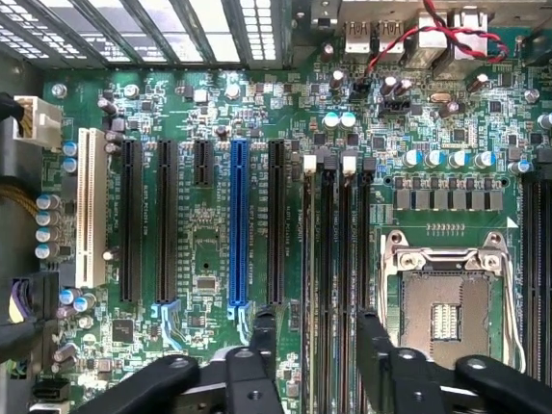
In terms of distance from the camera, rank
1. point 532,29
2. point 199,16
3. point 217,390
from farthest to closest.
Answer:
point 532,29, point 199,16, point 217,390

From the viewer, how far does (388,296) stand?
21.0cm

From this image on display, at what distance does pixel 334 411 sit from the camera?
0.21 metres

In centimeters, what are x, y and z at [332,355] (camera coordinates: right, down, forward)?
(3.2, 8.3, 20.8)

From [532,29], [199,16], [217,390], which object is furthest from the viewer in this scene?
[532,29]

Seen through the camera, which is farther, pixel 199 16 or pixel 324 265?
pixel 324 265

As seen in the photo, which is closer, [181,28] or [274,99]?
[181,28]

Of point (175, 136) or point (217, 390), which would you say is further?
point (175, 136)

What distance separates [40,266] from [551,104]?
30.6 centimetres

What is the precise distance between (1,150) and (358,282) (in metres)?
0.20

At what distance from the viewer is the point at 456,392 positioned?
90mm

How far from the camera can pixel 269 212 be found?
21.0 cm

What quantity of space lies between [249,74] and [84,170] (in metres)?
0.10

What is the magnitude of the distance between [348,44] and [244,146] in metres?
0.08

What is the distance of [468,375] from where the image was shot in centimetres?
9.2

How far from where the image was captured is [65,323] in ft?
0.71

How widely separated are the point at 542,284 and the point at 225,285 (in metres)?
0.18

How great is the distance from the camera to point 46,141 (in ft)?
0.68

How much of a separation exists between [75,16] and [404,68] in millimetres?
167

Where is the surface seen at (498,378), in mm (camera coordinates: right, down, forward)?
(54, 42, 89)

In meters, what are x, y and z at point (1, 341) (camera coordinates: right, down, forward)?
(-0.108, 0.053, 0.150)

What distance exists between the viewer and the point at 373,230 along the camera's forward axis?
0.21 meters

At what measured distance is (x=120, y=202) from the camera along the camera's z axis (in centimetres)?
21.1
